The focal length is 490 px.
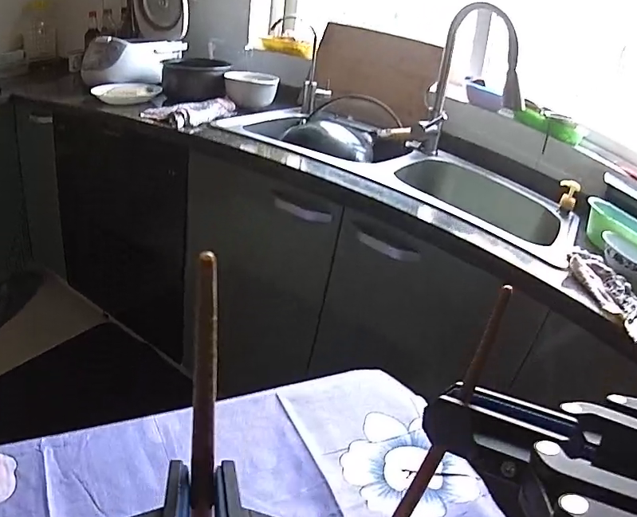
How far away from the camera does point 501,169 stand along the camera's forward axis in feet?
4.059

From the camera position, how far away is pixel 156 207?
1219mm

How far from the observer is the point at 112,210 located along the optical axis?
133.5 centimetres

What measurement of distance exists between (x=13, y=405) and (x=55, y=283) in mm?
692

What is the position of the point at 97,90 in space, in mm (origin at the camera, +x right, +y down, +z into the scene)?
(-604, -519, 1275)

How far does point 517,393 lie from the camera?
80.7cm

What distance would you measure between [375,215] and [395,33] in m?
0.750

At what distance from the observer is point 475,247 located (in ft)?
2.564

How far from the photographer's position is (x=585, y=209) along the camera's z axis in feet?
3.598

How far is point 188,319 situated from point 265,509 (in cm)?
99.3

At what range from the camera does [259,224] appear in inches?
40.98

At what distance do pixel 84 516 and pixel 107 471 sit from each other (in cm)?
5.0

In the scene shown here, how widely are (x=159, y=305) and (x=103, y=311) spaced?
44.6 cm

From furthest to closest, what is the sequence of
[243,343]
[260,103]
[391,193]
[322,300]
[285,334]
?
[260,103] > [243,343] > [285,334] > [322,300] > [391,193]

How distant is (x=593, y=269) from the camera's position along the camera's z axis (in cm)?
76.1

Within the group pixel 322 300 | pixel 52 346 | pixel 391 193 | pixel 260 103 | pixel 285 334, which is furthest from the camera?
pixel 52 346

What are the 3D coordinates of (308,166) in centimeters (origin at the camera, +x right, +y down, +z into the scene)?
(-1.5, -18.0, 94.7)

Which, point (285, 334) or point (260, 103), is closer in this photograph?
point (285, 334)

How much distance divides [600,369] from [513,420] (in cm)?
70.1

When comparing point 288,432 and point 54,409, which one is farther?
point 54,409

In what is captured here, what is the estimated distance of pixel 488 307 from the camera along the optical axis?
80.2cm

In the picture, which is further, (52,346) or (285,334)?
(52,346)

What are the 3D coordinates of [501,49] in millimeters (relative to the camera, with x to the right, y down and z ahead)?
(538, -599, 1237)
